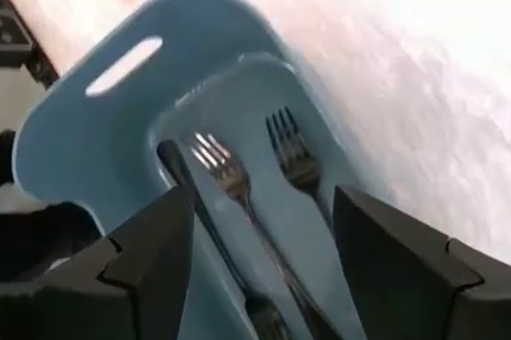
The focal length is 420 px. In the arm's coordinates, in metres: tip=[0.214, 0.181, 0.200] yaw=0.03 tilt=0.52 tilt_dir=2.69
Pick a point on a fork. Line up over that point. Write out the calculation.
Fork: at (296, 160)
Going straight down, the gripper lands at: (373, 125)
Gap right in the image ~ -0.050 m
Gap up in the image ~ -0.027 m
Image right, in the arm's axes = (cos(yaw), sin(yaw)) = (cos(0.03), sin(0.03)) = (1.000, 0.030)
Image up, in the arm's axes = (-sin(yaw), cos(yaw)) = (-0.030, 1.000)
Move = gap right * image right + gap up * image up = -0.050 * (1.000, 0.030) + (-0.027) * (-0.030, 1.000) = (-0.049, -0.029) m
New position = tip + move = (0.214, 0.181) + (-0.049, -0.029) = (0.165, 0.152) m
Length of the move = sqrt((-0.049)**2 + (-0.029)**2) = 0.057 m
Lined up to begin with (within 0.02 m)? 0.057 >= 0.02, so no
